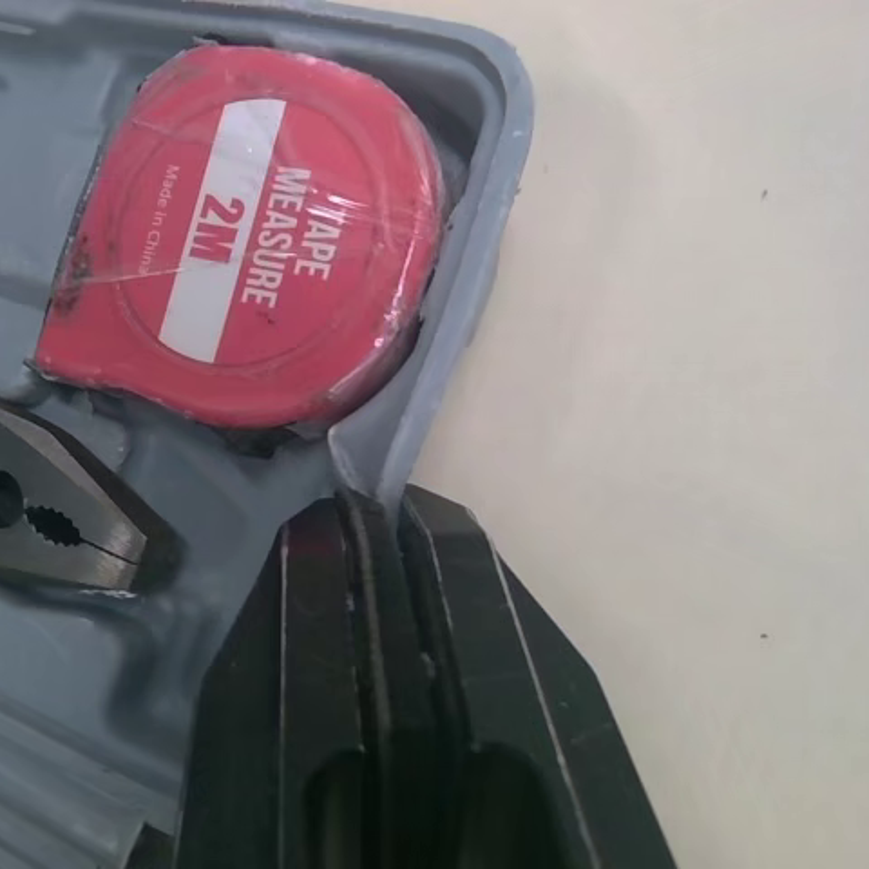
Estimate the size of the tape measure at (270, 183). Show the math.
Real span ≈ 5.3 cm
Edge pixels: (201, 420), (308, 55)
Apparent span = √((308 − 201)² + (420 − 55)²) = 380 px
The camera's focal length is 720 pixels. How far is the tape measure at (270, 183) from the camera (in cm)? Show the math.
Distance = focal length × real span ÷ apparent span = 720 × 5.3 ÷ 380 = 10.0 cm
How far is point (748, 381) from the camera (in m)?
0.101
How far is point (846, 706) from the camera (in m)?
0.090
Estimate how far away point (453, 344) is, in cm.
9.0
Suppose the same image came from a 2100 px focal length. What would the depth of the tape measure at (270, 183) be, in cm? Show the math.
Distance = focal length × real span ÷ apparent span = 2100 × 5.3 ÷ 380 = 29.3 cm
